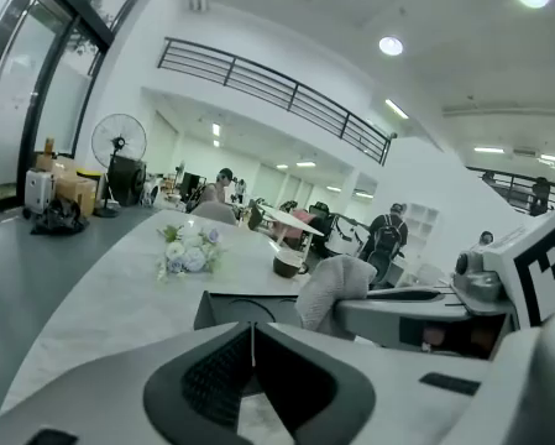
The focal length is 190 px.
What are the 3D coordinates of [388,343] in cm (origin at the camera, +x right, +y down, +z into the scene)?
(8.5, 8.7, 11.5)

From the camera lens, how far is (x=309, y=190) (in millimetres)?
5903

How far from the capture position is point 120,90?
2086 mm

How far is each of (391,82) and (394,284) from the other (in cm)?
471.3

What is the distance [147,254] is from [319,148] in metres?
4.39

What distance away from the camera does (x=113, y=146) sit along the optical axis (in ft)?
6.11

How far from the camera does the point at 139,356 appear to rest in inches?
2.03

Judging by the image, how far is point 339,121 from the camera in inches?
163.40

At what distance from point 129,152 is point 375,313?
3131 millimetres

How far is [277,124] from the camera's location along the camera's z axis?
378.8 cm

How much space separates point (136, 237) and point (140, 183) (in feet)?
10.31

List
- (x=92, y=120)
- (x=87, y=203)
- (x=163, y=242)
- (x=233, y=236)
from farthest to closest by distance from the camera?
(x=92, y=120)
(x=87, y=203)
(x=233, y=236)
(x=163, y=242)

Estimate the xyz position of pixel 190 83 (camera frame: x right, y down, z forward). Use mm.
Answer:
(-1628, -2830, 3025)

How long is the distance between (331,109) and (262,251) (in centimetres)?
443.5

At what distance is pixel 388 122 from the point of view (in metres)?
4.54

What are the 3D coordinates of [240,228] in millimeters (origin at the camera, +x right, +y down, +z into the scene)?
(-213, 31, 1060)

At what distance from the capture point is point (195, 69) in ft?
9.96

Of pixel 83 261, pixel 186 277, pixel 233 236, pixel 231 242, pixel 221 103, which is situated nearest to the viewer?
pixel 186 277

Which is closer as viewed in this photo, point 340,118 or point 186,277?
point 186,277

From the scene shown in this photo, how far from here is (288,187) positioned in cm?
586.4

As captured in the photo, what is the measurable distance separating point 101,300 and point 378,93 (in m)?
6.05

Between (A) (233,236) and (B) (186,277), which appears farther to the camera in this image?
(A) (233,236)

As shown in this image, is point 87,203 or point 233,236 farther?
point 87,203
